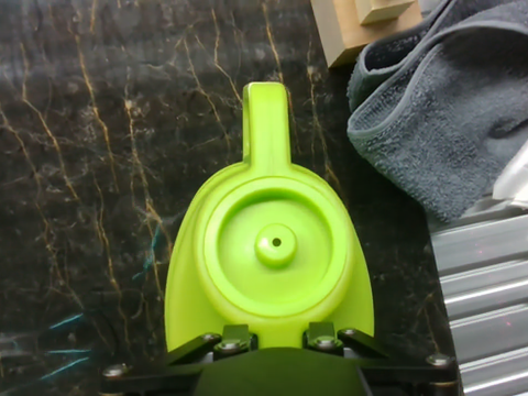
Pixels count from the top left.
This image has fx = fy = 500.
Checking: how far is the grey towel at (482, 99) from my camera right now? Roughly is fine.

That's 15 inches.

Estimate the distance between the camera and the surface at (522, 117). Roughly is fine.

That's 15 inches.

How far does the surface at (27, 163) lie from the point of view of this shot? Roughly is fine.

That's 15 inches.

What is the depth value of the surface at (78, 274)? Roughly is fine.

Approximately 15 inches.

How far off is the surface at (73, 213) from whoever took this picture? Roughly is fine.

I'd say 15 inches.

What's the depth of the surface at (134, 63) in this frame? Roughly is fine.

15 inches from the camera.

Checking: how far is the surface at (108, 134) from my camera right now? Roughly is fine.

About 15 inches from the camera.

